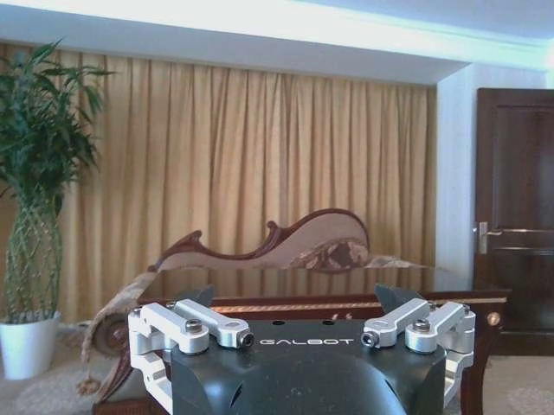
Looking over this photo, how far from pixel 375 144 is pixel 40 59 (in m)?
2.78

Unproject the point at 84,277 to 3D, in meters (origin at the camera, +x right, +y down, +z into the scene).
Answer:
(-1.632, 0.557, 2.849)

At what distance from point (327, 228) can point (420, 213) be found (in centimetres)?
138.0

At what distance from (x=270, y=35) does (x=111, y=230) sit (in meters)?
2.02

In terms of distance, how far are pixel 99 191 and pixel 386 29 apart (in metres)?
2.62

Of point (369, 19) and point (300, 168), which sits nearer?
point (369, 19)

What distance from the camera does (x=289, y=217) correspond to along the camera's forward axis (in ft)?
10.62

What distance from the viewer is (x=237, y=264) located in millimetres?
2485

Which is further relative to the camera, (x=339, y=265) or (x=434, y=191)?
(x=434, y=191)

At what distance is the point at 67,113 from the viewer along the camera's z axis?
2.30 metres

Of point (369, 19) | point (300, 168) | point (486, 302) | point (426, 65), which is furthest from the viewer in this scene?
point (300, 168)

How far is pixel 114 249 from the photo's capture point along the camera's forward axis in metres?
2.89

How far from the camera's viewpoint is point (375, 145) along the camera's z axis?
3.41m

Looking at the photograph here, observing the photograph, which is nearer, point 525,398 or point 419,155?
point 525,398

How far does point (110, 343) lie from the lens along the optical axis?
1.55 meters

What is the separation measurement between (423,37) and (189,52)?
1822 millimetres

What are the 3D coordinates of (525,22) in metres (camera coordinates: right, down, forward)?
(1.842, -1.414, 2.537)

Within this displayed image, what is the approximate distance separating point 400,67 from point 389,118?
26.36 inches

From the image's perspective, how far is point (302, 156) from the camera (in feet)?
10.62

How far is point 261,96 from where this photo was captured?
10.370 feet

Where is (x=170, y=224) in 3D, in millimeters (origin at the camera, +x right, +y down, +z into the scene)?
(-947, 111, 3002)

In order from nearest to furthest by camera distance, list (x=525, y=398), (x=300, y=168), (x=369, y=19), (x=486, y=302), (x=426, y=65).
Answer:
(x=486, y=302), (x=525, y=398), (x=369, y=19), (x=426, y=65), (x=300, y=168)

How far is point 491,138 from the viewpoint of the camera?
256.0 cm
